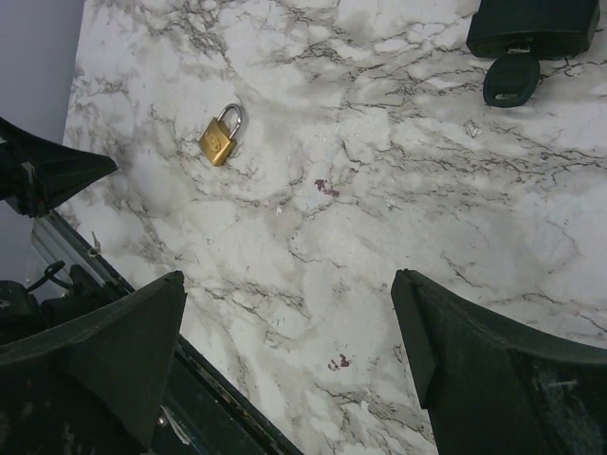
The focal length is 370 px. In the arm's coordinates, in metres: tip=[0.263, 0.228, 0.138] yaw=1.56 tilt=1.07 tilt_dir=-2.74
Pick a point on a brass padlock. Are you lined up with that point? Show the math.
Brass padlock: at (218, 141)
Going straight down, the gripper lands at: (411, 267)
Gap right in the picture ≈ -0.175 m
Gap up in the picture ≈ 0.117 m
Picture right, in the arm's axes = (cos(yaw), sin(yaw)) = (cos(1.56), sin(1.56)) = (0.011, 1.000)
Picture up, in the arm's axes = (-sin(yaw), cos(yaw)) = (-1.000, 0.011)
Move = gap right × picture right + gap up × picture up = -0.175 × (0.011, 1.000) + 0.117 × (-1.000, 0.011) = (-0.119, -0.174) m
Target = tip + move = (0.263, 0.228) + (-0.119, -0.174) = (0.144, 0.054) m
Length of the move = √((-0.119)² + (-0.174)²) = 0.211 m
Lined up (within 0.02 m)? 0.211 ≥ 0.02, so no
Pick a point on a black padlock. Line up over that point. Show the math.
Black padlock: at (517, 32)
Going straight down, the gripper lands at: (411, 267)
Gap right in the picture ≈ 0.074 m
Gap up in the picture ≈ 0.118 m
Picture right, in the arm's axes = (cos(yaw), sin(yaw)) = (cos(1.56), sin(1.56)) = (0.011, 1.000)
Picture up, in the arm's axes = (-sin(yaw), cos(yaw)) = (-1.000, 0.011)
Move = gap right × picture right + gap up × picture up = 0.074 × (0.011, 1.000) + 0.118 × (-1.000, 0.011) = (-0.117, 0.075) m
Target = tip + move = (0.263, 0.228) + (-0.117, 0.075) = (0.146, 0.303) m
Length of the move = √((-0.117)² + 0.075²) = 0.139 m
Lined up before moving (within 0.02 m)? 0.139 ≥ 0.02, so no
